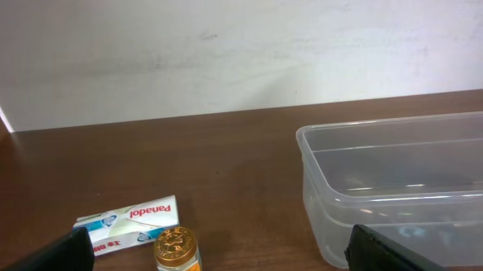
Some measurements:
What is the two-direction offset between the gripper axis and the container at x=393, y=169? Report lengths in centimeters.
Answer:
Right: 21.1cm; down: 9.6cm
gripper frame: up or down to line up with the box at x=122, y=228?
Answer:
Down
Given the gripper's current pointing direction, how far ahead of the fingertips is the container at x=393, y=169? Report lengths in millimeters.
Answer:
Roughly 209mm
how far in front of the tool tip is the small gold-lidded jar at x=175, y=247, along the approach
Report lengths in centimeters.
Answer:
Roughly 10.3cm
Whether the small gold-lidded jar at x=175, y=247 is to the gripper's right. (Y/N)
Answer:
N
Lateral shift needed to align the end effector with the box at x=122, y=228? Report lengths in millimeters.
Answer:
Left: 112mm
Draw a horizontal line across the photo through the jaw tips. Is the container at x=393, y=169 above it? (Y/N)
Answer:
Y
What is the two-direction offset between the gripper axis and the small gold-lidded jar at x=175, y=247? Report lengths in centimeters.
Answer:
Left: 4.2cm; down: 11.4cm
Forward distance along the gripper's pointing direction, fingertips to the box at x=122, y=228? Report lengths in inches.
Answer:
Roughly 6.1in
